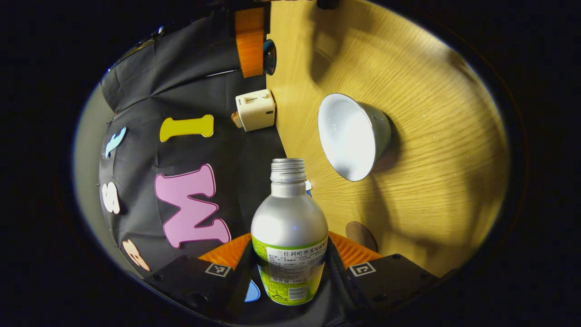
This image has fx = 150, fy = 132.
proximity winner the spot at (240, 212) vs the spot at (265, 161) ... The spot at (240, 212)
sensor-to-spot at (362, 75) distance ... 0.082 meters
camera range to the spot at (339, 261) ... 0.075 meters
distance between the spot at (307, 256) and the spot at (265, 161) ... 0.539 meters
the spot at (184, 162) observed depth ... 0.518 meters
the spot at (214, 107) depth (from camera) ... 0.567 meters
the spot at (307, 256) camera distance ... 0.082 meters
